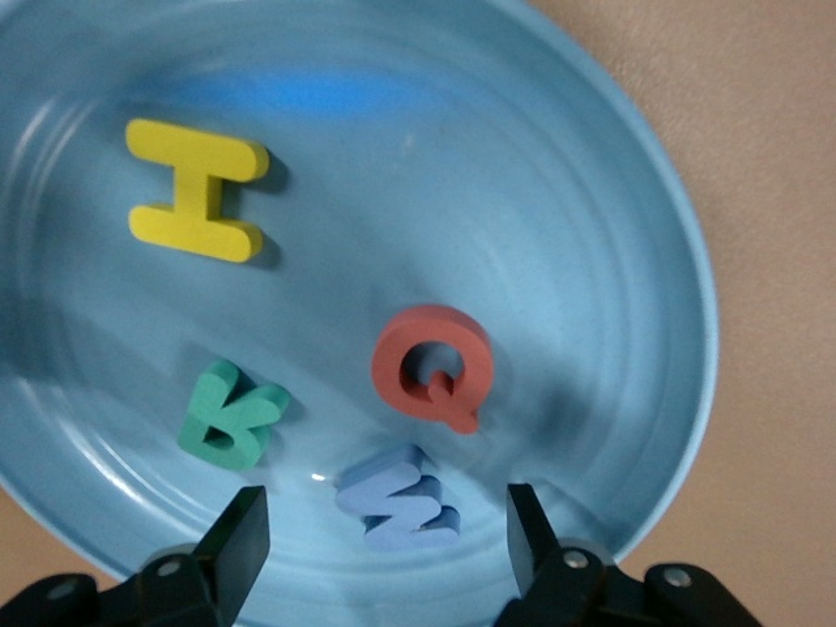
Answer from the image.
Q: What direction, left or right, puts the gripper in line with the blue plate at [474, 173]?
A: right
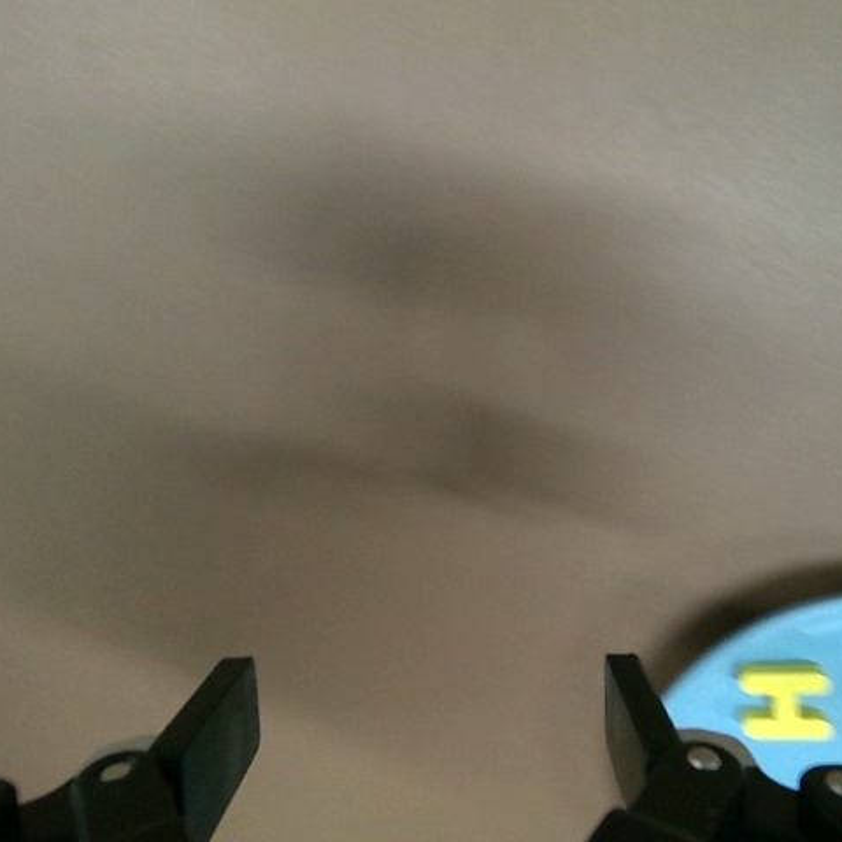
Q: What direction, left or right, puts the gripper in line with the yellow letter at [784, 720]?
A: right
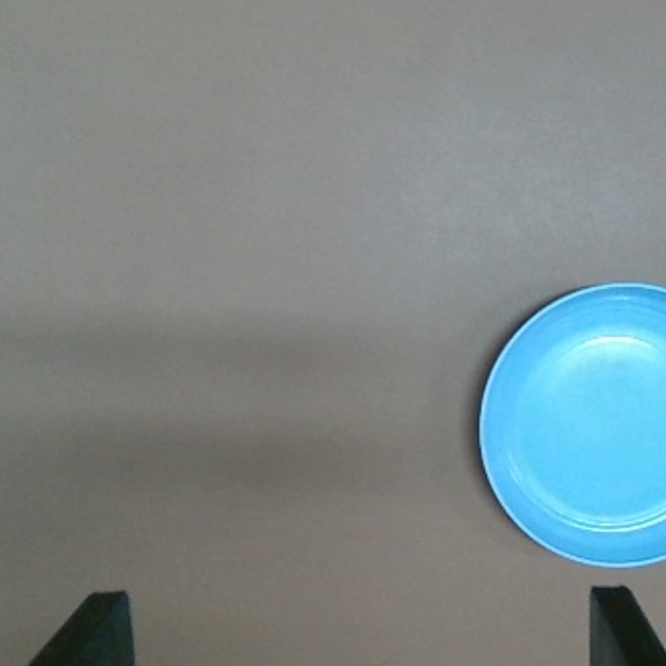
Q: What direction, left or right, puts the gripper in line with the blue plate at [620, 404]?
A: right
